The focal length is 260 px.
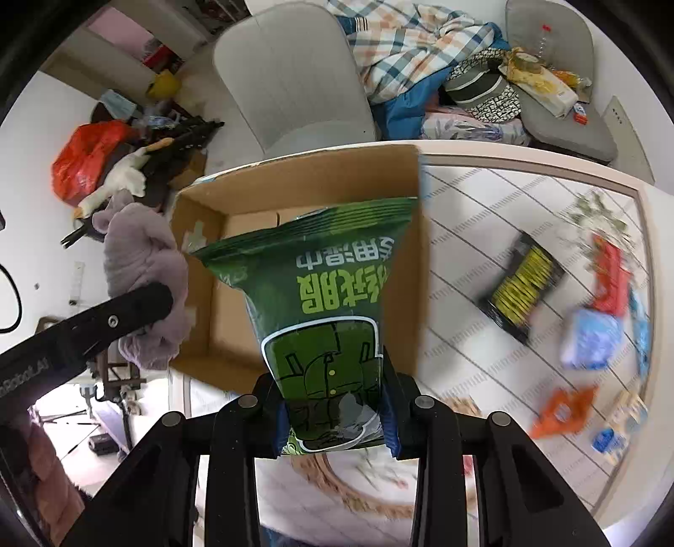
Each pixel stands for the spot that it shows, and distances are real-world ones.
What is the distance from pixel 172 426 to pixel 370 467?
1.017 ft

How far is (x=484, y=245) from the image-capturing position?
0.27 metres

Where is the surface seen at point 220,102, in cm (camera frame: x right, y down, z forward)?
(-99.1, -158.3, 166.6)

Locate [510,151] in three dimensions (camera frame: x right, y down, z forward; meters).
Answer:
(0.246, -0.188, 0.265)

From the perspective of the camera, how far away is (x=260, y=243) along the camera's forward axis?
8.4cm

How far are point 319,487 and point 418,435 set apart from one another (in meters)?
0.34

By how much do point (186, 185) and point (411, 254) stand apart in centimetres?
183.3

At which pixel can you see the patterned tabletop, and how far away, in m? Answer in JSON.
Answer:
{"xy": [485, 219], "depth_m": 0.274}

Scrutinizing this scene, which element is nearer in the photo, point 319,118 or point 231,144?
point 319,118

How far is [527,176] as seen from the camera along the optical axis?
256mm

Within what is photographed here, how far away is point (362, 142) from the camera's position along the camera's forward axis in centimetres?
66.5

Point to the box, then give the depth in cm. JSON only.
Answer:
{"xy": [405, 185], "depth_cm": 27.2}

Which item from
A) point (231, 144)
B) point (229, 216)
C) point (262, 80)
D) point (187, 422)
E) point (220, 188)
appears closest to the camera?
point (187, 422)

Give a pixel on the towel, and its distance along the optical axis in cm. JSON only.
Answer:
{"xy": [143, 269], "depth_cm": 12.3}

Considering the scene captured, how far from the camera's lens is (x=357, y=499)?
0.28m

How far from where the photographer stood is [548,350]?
0.745 ft

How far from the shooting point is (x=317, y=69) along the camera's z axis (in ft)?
1.65

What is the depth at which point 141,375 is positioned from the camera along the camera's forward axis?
1552 millimetres

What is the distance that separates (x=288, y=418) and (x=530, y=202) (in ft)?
1.16

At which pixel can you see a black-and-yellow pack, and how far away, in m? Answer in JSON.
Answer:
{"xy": [522, 286], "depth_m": 0.235}

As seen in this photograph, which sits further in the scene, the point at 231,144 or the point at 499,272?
the point at 231,144
